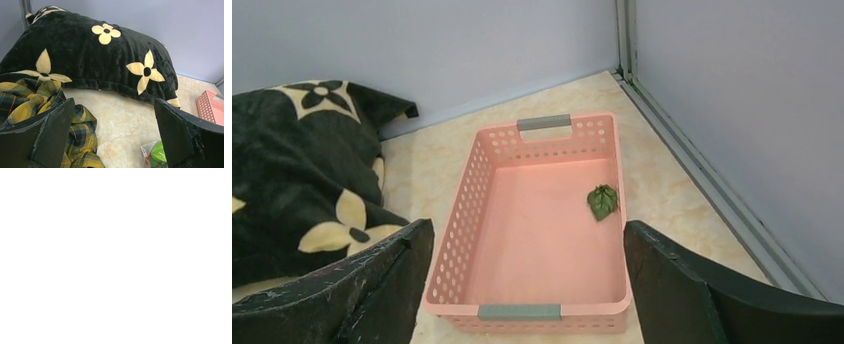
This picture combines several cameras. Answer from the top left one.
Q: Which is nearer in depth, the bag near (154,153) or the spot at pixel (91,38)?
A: bag near (154,153)
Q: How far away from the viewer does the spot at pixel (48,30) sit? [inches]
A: 16.4
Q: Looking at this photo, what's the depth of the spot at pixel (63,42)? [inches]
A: 16.4
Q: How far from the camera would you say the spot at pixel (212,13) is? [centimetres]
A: 62.3
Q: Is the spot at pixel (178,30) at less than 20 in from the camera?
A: nope
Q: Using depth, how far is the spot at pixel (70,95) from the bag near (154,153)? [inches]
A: 13.2
